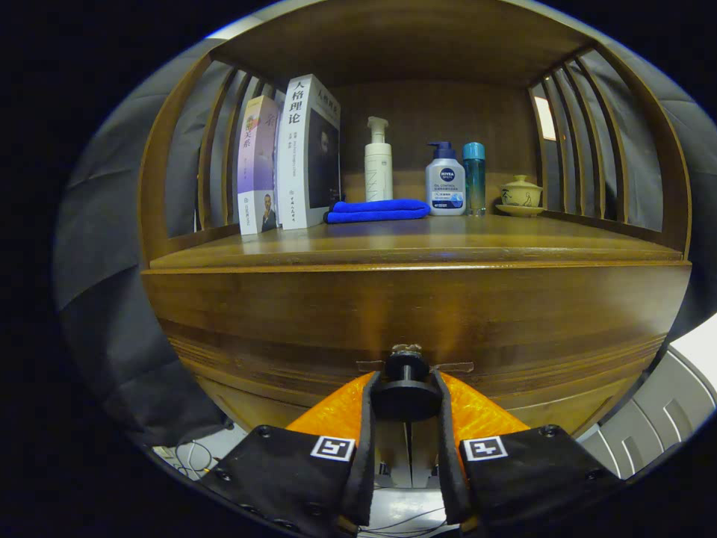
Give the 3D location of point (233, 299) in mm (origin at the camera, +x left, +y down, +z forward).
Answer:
(96, 24, 166)

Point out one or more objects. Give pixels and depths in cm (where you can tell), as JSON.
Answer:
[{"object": "white pump bottle", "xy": [378, 161], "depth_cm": 34.0}, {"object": "folded blue cloth", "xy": [377, 211], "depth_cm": 31.7}, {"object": "wooden countertop", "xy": [525, 243]}, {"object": "small lidded cup", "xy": [521, 196], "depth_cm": 32.3}, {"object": "teal bottle", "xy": [474, 175], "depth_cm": 32.6}, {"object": "round dark knob", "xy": [405, 396], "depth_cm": 10.6}]

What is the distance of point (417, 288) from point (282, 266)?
84 mm

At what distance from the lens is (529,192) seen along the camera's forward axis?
315 millimetres

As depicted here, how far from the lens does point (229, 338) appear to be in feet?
0.591

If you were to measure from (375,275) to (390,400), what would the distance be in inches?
3.06

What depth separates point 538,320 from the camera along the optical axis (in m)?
0.120

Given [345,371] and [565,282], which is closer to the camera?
[565,282]

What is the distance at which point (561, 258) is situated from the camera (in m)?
0.109

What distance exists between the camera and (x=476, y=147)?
304 mm

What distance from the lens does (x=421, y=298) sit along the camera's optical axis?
0.134 meters

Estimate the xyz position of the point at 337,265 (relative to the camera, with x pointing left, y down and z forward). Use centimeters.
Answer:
(1.2, -0.2, 14.3)

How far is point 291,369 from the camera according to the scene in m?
0.172

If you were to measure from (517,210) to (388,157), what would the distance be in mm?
232

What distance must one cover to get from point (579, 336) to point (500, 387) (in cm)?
7.4

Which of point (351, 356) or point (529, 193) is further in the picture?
point (529, 193)

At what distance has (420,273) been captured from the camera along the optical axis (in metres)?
0.130

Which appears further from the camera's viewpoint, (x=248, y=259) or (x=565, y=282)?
(x=248, y=259)
